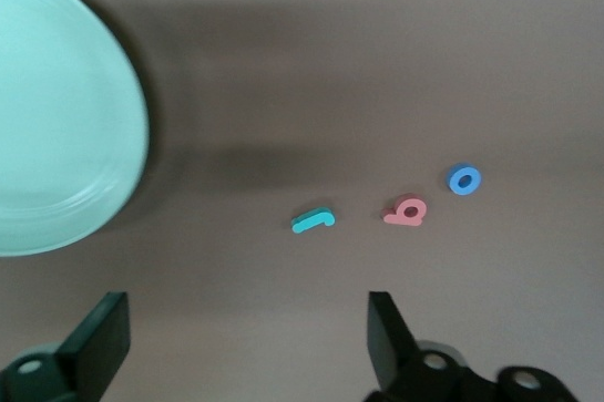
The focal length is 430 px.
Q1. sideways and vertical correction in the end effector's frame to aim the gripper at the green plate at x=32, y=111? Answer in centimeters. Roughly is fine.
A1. left 15 centimeters / up 7 centimeters

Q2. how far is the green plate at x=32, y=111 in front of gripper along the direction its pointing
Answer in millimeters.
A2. 117 millimeters

